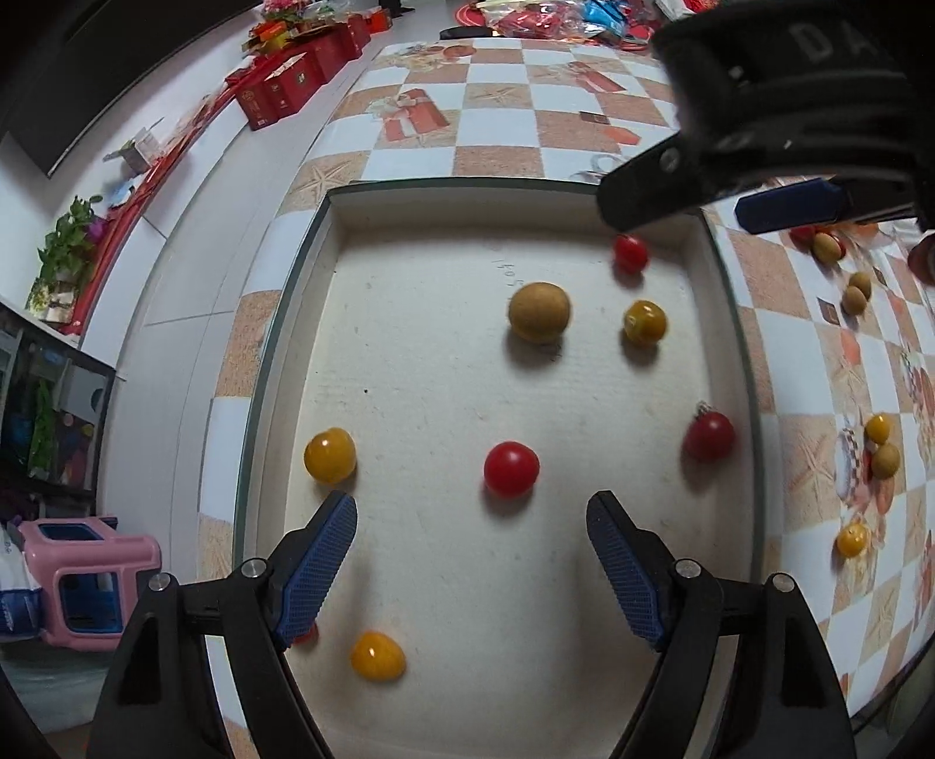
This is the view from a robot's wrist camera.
If the photo is trimmed a little at a time from the bottom, which of the red cherry tomato at [511, 467] or the tan round fruit at [540, 309] gets cut off first?
[a] the red cherry tomato
[b] the tan round fruit
-> a
If this picture were rotated 90 degrees clockwise, which of the tan round fruit at [540, 309] or the red cherry tomato at [511, 467] would be further left?
[a] the tan round fruit
[b] the red cherry tomato
-> b
